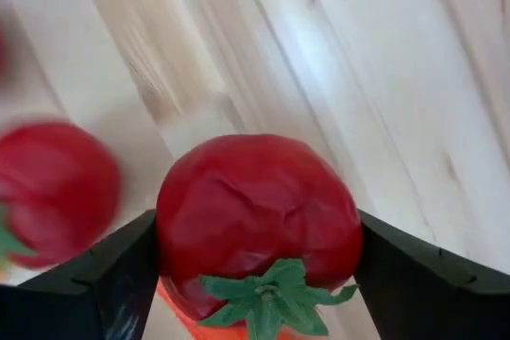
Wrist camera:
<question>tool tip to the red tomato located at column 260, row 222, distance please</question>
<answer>3.0 centimetres away.</answer>
